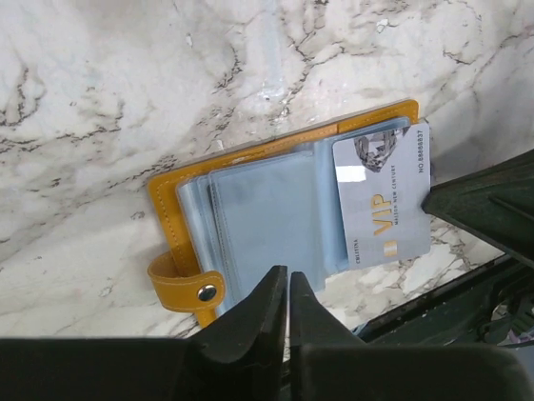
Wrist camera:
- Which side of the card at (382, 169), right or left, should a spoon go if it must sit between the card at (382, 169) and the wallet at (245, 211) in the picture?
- left
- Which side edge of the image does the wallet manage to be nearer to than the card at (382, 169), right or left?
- left
